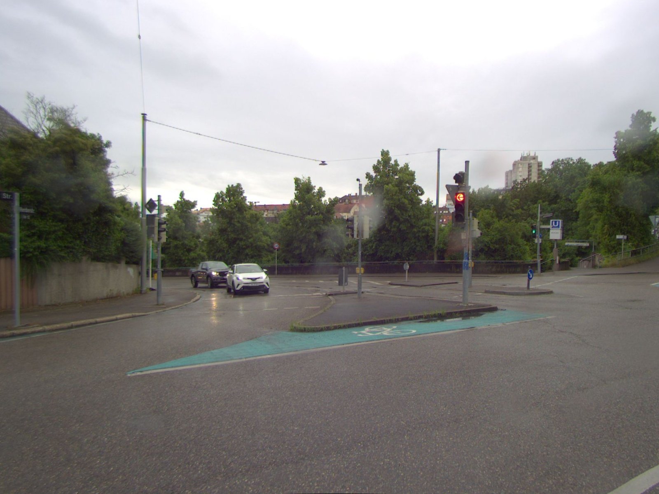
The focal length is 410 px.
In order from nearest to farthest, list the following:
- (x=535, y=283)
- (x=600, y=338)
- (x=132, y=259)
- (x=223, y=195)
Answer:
(x=600, y=338)
(x=535, y=283)
(x=132, y=259)
(x=223, y=195)

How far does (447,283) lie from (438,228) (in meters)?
13.8

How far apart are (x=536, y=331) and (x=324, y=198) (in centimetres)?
3396

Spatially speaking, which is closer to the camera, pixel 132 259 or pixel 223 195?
pixel 132 259

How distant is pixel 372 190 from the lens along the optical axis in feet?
115

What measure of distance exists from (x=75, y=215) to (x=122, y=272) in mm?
5171

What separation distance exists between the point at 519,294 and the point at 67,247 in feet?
52.5

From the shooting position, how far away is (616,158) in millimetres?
34979

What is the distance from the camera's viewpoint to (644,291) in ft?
45.0

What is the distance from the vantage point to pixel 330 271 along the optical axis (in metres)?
36.1

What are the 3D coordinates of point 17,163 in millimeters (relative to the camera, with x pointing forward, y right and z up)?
(12132, -9155, 2349)

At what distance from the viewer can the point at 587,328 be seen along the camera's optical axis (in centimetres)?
793

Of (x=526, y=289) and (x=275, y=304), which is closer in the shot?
(x=275, y=304)

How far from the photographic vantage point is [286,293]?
1804 cm

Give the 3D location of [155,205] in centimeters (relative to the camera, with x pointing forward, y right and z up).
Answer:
(1518, -642, 147)

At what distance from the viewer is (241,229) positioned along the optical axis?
4474cm

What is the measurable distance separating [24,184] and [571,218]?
8078cm

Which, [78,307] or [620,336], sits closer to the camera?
[620,336]

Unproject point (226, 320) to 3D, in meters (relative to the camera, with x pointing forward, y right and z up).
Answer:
(10.17, -2.56, -1.76)

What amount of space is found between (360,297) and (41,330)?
929 centimetres

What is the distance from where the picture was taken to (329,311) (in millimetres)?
10243

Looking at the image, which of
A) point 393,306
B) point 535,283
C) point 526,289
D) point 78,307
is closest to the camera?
point 393,306

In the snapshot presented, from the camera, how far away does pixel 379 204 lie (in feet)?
109
